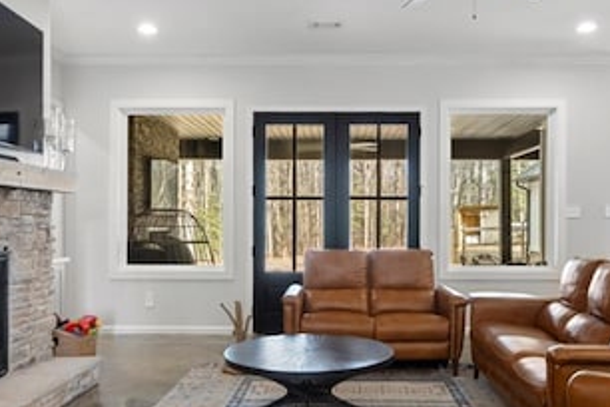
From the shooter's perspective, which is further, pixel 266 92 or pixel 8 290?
pixel 266 92

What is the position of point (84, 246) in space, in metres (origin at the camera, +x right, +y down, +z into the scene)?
(-2.14, 0.42, 5.81)

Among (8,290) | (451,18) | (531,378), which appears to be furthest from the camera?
(451,18)

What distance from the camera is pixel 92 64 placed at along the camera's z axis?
19.3 ft

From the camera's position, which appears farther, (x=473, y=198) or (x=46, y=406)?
(x=473, y=198)

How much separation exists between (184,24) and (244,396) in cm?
300

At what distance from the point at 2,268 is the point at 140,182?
96.4 inches

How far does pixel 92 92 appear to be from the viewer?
588 centimetres

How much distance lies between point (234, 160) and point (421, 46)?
2072 mm

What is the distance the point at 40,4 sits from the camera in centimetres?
414

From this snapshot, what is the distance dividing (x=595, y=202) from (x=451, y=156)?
4.73 ft

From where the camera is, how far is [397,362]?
4.48 meters

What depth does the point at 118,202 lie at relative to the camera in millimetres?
5845

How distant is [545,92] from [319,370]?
13.4 ft

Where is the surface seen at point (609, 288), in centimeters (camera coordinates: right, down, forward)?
(183, 51, 350)

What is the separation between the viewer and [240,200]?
5.78m

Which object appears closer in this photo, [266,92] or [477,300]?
[477,300]

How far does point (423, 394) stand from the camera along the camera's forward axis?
12.5ft

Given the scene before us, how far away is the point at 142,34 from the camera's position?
519 cm

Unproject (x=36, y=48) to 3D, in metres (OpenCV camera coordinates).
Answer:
(-1.75, -1.01, 3.93)

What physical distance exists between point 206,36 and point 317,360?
128 inches

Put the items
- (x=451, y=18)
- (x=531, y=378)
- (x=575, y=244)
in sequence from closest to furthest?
(x=531, y=378)
(x=451, y=18)
(x=575, y=244)

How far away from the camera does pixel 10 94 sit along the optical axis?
3.61 m
